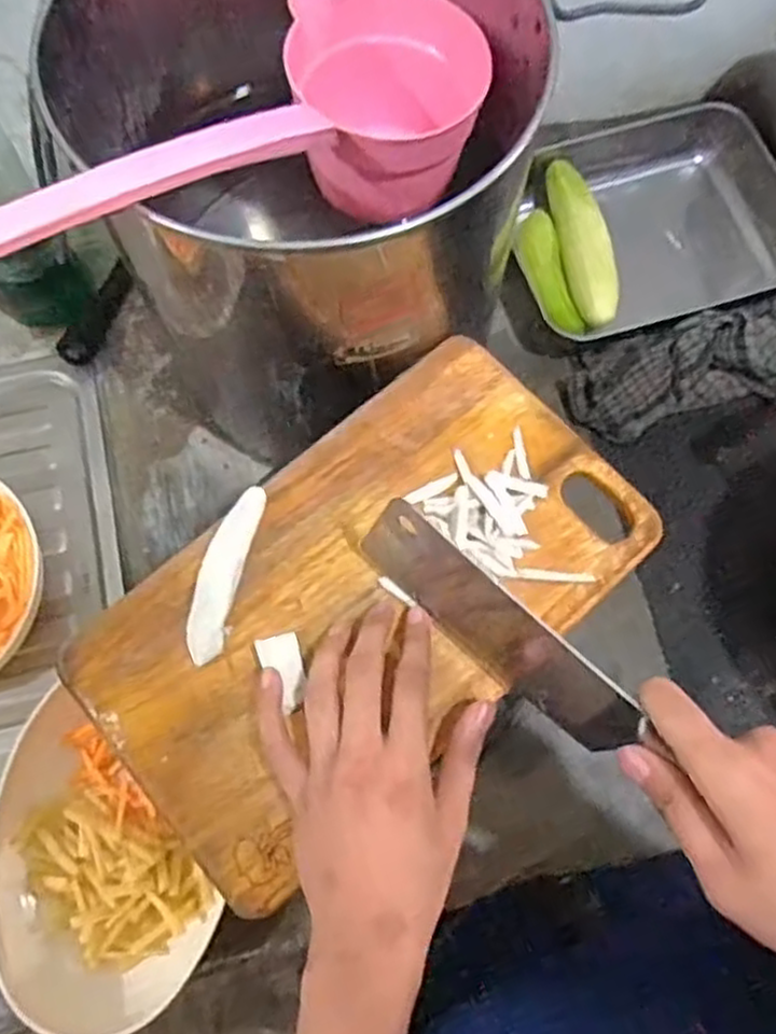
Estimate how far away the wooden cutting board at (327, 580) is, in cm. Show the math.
Endpoints: (151, 801), (559, 416)
Actual size ≈ 31.3 cm
Apparent size = √((559 - 151)² + (801 - 416)²) = 561 px
Focal length ≈ 780 px
Distance from the camera = focal length × actual size / apparent size = 780 × 31.3 / 561 = 43.5 cm
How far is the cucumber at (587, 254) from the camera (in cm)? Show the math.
Endpoints: (561, 159), (601, 327)
Actual size ≈ 14.9 cm
Apparent size = √((601 - 561)² + (327 - 159)²) = 173 px
Distance from the camera = focal length × actual size / apparent size = 780 × 14.9 / 173 = 67.2 cm
